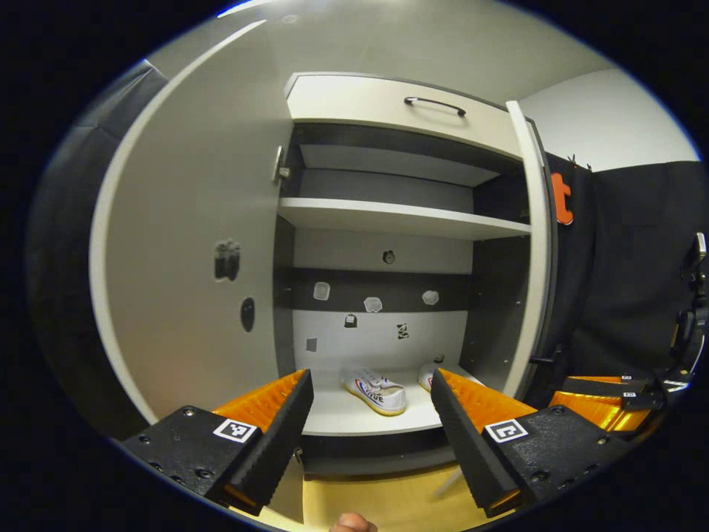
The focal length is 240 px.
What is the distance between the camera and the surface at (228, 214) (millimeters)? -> 172mm
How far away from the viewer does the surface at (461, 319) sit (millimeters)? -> 614mm
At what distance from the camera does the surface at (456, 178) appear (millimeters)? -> 545mm
